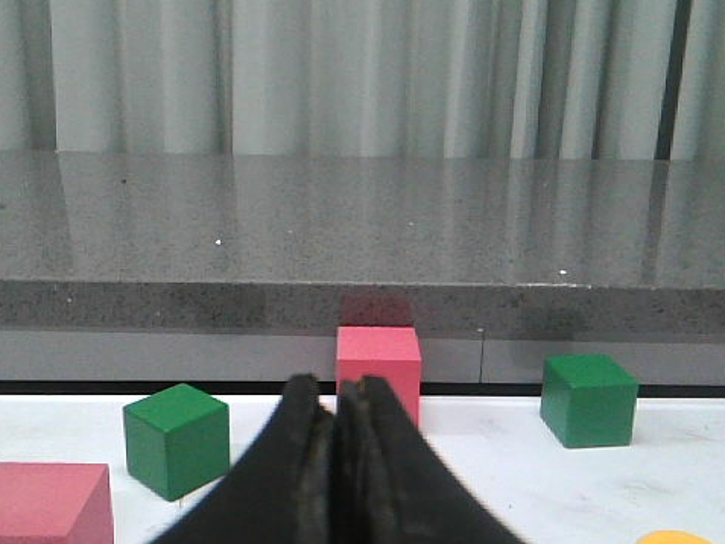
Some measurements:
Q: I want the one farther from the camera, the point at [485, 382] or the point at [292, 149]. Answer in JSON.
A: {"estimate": "point at [292, 149]"}
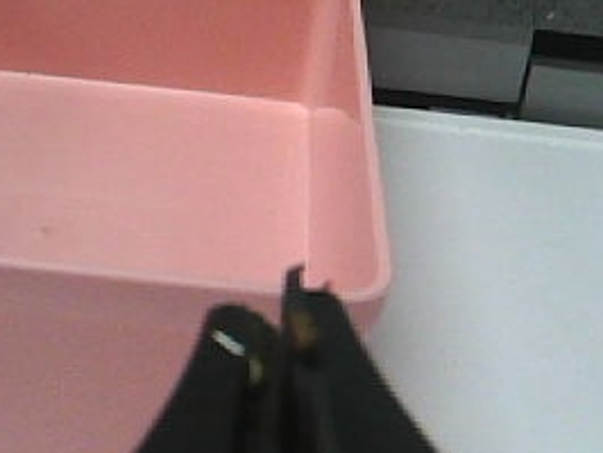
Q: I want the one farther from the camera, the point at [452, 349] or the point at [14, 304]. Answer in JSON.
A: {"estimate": "point at [452, 349]"}
